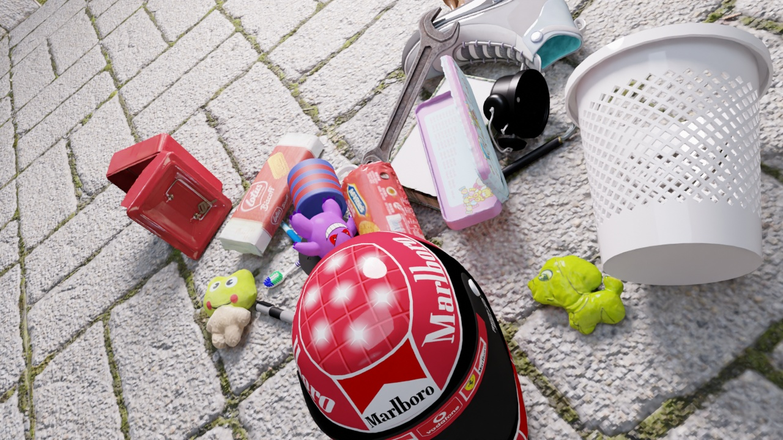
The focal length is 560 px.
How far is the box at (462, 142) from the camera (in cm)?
69.9
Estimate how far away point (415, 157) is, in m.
0.77
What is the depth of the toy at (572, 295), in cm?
60.6
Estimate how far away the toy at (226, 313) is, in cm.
81.4
